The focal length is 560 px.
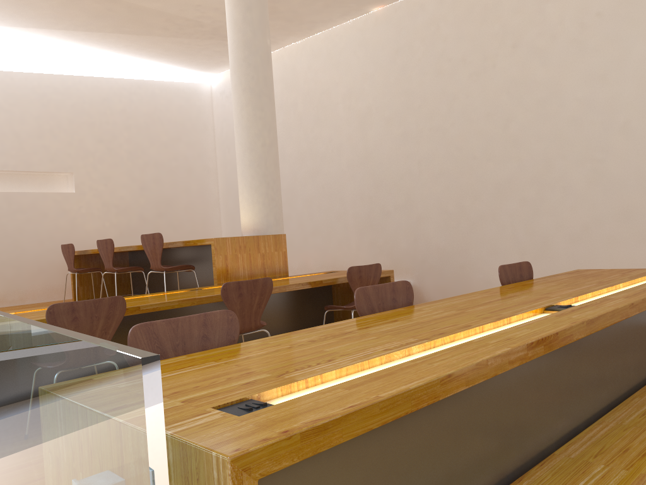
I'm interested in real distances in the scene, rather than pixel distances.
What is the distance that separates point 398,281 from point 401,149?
3.97 metres

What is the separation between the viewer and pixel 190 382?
127 centimetres

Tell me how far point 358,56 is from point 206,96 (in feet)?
10.2

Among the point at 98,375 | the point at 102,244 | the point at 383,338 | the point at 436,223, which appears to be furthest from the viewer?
the point at 436,223

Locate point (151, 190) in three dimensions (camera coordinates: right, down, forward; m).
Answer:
(-2.48, -0.75, 8.09)

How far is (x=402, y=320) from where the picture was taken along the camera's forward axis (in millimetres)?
1955

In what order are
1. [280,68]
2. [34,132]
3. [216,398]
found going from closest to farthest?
[216,398]
[34,132]
[280,68]

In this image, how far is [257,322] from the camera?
3.49 m

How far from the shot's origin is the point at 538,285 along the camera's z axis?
2.76 metres

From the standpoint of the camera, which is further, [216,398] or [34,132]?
[34,132]

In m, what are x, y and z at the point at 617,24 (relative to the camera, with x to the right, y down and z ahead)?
(2.42, -1.79, 4.61)

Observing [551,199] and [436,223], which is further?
[436,223]

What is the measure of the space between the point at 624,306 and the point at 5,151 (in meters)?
7.02

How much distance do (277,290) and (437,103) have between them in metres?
3.06

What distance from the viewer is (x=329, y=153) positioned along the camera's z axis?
7.07 m

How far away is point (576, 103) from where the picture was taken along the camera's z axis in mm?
4870

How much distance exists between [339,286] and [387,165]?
72.1 inches

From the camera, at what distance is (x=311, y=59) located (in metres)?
7.21

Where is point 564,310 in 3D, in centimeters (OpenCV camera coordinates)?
(83, 23, 192)

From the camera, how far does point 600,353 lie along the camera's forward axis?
1803 mm

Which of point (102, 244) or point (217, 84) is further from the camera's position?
point (217, 84)

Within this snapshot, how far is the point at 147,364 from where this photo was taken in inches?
30.0

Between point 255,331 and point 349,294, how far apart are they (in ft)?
5.83
